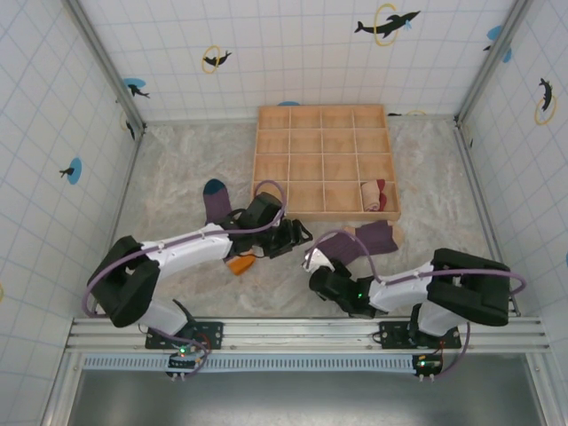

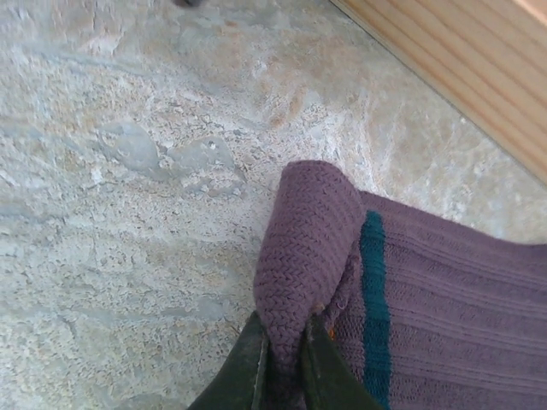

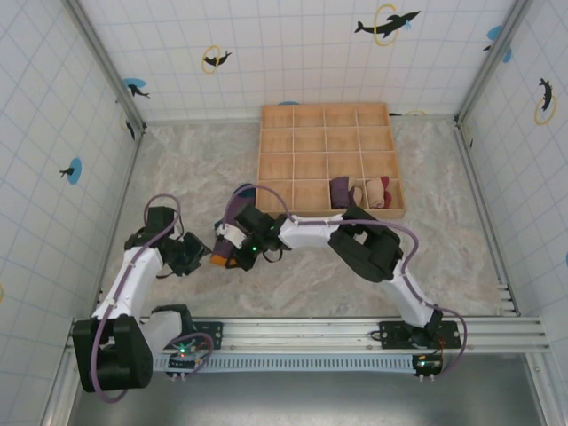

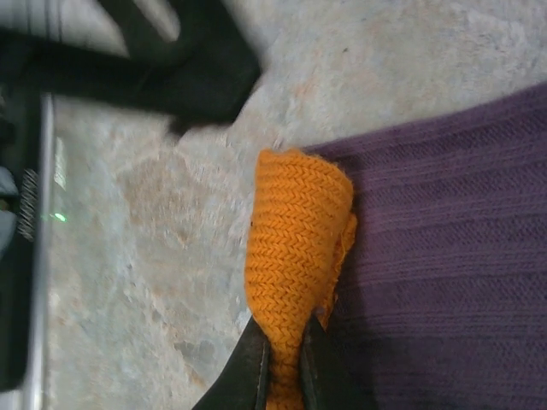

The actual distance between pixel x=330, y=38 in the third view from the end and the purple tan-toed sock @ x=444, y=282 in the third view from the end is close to 0.126 metres.
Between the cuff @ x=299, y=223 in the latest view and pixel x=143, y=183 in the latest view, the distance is 0.103 metres.
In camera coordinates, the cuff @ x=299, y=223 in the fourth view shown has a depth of 0.084 metres.
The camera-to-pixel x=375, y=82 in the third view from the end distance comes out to 0.163 metres.
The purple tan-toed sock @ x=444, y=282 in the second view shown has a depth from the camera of 0.120 metres.
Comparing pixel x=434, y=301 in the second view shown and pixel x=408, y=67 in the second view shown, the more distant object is pixel x=408, y=67 in the second view shown.
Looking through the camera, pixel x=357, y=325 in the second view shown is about 0.103 metres away.
